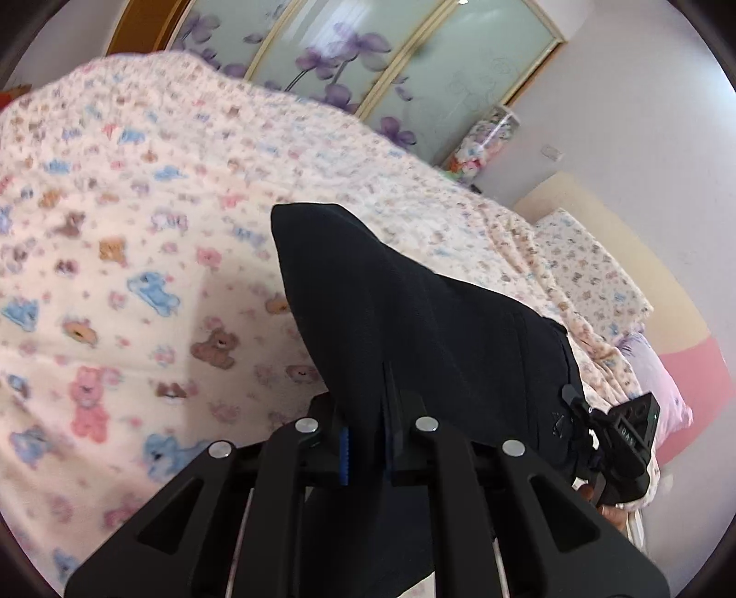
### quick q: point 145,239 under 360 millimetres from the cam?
yes

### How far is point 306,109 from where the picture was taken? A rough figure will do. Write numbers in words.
seven hundred seventy-seven millimetres

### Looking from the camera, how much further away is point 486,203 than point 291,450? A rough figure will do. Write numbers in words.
one thousand thirteen millimetres

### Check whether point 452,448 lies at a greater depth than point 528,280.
no

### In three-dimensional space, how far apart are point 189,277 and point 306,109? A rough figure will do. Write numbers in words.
eight hundred forty-nine millimetres

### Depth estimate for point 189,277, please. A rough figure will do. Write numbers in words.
two hundred seven millimetres

